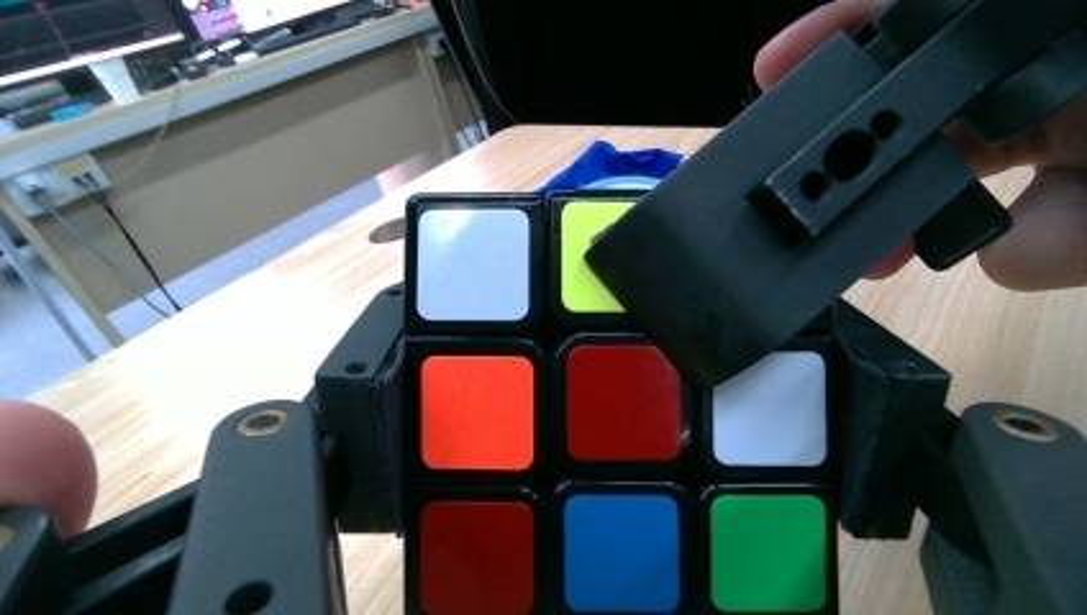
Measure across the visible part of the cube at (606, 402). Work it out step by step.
Physical span ≈ 6.2 cm
Edges: (405, 404), (834, 401)
Span in pixels = √((834 - 405)² + (404 - 401)²) = 429 px
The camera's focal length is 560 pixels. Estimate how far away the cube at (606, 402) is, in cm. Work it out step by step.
Distance = focal length × physical span / span in pixels = 560 × 6.2 / 429 = 8.1 cm
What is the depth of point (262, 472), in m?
0.06
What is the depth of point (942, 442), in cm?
7.1
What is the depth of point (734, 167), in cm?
7.8
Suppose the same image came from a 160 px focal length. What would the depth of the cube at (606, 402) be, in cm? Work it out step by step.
Distance = focal length × physical span / span in pixels = 160 × 6.2 / 429 = 2.3 cm
